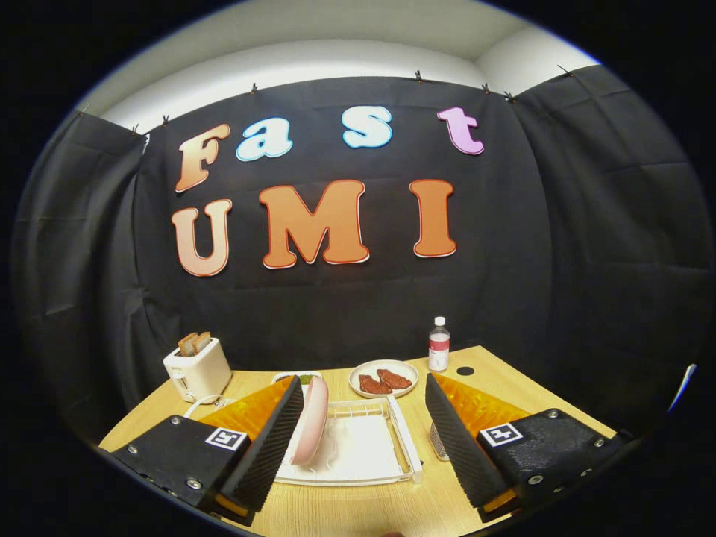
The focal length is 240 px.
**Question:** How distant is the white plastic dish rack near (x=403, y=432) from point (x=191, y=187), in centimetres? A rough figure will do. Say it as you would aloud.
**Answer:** one hundred five centimetres

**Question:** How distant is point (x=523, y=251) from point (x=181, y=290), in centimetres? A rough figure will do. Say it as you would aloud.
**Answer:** one hundred thirty-two centimetres

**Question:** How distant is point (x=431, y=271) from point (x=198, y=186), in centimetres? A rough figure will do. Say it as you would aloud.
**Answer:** ninety-three centimetres

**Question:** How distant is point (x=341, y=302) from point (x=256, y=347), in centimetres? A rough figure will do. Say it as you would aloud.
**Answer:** thirty-seven centimetres

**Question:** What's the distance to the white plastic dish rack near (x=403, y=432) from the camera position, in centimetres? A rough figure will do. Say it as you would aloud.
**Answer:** twenty-seven centimetres

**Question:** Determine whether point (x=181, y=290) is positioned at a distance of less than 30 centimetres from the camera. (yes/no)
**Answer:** no

